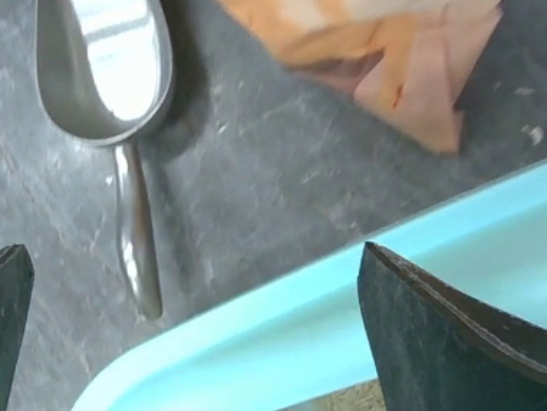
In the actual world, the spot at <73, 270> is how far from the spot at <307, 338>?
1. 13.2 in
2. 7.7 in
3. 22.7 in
2
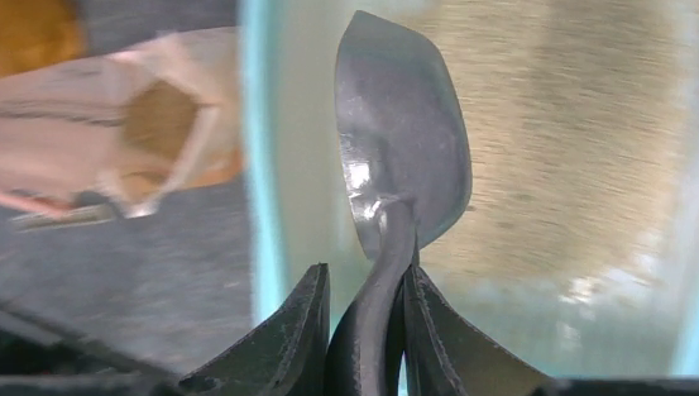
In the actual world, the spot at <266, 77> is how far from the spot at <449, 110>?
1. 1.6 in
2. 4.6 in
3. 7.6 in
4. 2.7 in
3
